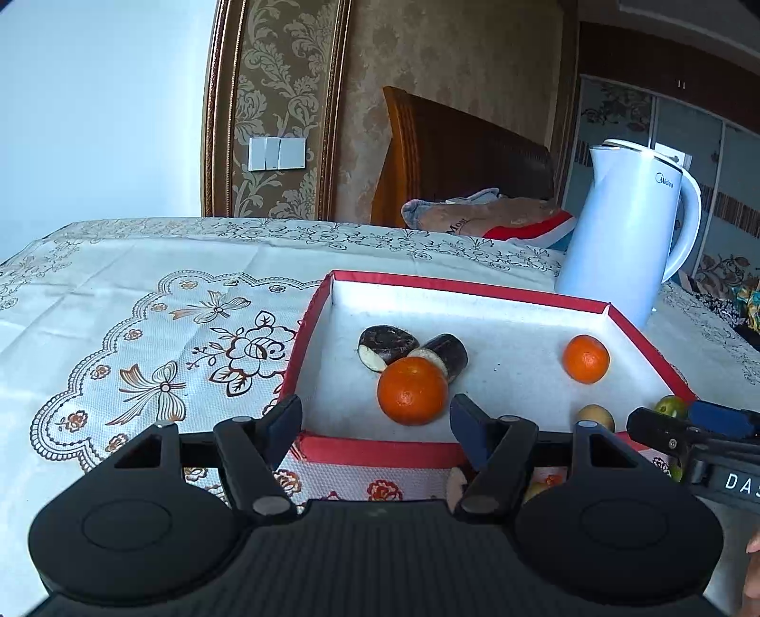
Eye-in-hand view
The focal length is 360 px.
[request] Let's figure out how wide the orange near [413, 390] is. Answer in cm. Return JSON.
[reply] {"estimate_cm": 4.2}
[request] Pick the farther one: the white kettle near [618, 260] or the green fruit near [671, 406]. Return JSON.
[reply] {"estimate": "white kettle"}
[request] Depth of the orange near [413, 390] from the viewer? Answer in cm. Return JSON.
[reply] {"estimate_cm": 20.3}
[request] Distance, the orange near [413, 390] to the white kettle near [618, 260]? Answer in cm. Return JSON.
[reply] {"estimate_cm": 33.6}
